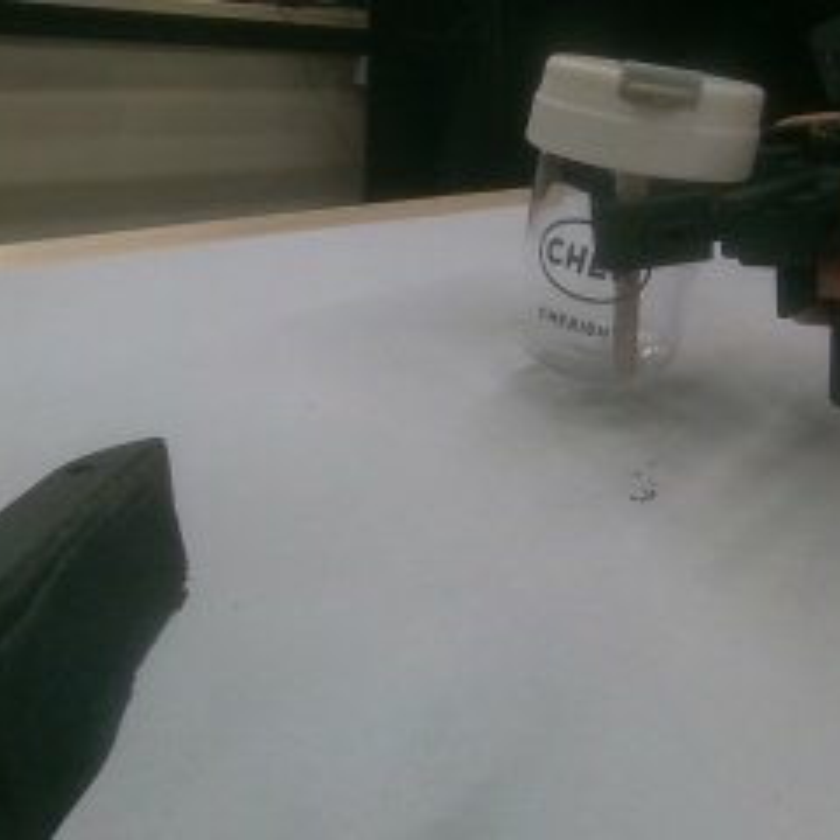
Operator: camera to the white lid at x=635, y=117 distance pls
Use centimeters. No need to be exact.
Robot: About 25 centimeters.
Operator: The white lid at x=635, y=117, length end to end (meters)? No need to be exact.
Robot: My estimate is 0.08 meters.
